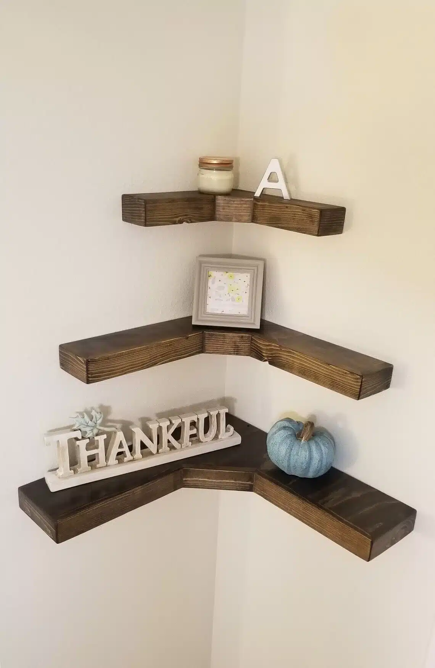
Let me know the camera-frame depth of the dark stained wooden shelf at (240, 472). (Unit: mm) Close to 1419 millimeters.
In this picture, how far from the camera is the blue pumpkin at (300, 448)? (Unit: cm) Approximately 136.1 centimeters.
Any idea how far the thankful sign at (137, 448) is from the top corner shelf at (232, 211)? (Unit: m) It's about 0.416 meters.
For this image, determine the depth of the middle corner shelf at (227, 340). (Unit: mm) Estimated at 1393 millimeters.
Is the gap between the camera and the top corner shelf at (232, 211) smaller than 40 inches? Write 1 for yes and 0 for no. 0
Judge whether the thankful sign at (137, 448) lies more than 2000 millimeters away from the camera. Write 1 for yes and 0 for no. 0
